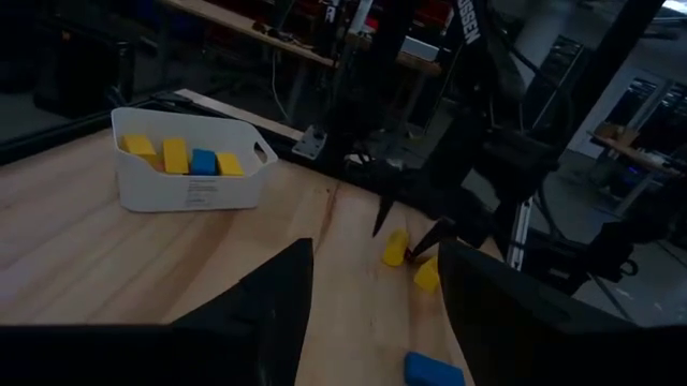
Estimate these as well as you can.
the spot at <294, 120> distance from lens: 10.4 feet.
the spot at <223, 77> distance from viewpoint: 11.8 feet.
dist the spot at <46, 195> to the spot at <223, 77>: 11.7 feet.
more distant of the spot at <64, 221> / the spot at <45, 82>: The spot at <45, 82>.
the spot at <155, 65> camera distance: 10.8 feet.
the spot at <46, 195> depth (from camera): 1.3 feet.
the spot at <64, 221> to the spot at <281, 150> straight line: 1.2 feet.
